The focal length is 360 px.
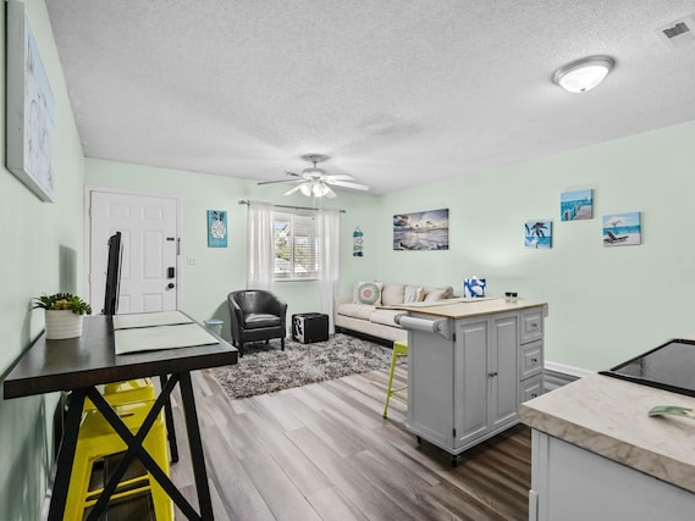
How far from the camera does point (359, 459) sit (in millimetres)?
2270

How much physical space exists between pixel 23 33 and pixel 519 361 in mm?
3069

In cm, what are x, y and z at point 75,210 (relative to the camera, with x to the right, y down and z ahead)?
(-251, -46, 345)

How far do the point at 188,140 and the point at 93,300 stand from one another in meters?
2.34

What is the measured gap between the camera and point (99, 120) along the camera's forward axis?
330cm

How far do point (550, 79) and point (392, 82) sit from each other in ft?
3.51

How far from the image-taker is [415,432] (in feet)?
7.90

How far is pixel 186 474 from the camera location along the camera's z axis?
218 cm

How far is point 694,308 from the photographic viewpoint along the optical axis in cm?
304

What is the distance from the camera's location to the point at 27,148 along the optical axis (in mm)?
1357

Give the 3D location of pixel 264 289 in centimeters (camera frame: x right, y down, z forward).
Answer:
(-125, 45, 552)

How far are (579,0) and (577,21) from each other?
16cm

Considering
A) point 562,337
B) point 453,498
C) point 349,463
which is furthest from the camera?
point 562,337

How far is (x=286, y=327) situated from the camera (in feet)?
18.0

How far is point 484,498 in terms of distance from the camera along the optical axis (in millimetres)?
1862

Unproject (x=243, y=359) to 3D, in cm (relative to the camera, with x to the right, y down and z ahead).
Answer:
(-128, 123, 453)

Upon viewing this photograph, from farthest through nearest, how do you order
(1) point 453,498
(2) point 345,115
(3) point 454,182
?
(3) point 454,182, (2) point 345,115, (1) point 453,498

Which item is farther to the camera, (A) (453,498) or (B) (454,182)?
(B) (454,182)

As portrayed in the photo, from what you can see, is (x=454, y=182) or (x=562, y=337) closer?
(x=562, y=337)

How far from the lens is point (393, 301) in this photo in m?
5.94

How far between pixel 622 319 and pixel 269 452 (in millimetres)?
3473

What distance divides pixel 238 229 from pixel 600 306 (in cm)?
471
